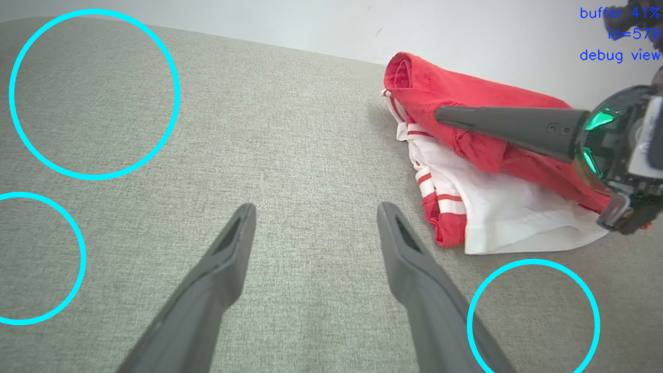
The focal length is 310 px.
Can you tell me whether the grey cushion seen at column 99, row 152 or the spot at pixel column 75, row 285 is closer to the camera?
the spot at pixel column 75, row 285
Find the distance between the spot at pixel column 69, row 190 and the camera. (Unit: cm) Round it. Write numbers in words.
sixteen centimetres
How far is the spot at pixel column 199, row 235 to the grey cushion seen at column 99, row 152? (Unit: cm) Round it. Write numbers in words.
nine centimetres
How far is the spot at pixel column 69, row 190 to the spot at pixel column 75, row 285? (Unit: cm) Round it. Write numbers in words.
six centimetres
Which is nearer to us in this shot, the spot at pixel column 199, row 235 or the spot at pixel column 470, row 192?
the spot at pixel column 199, row 235
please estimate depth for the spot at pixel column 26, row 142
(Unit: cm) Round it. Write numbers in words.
seventeen centimetres
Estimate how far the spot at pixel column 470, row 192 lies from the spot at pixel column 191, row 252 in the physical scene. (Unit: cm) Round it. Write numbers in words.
seventeen centimetres
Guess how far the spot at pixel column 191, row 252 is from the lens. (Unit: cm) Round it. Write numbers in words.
fifteen centimetres
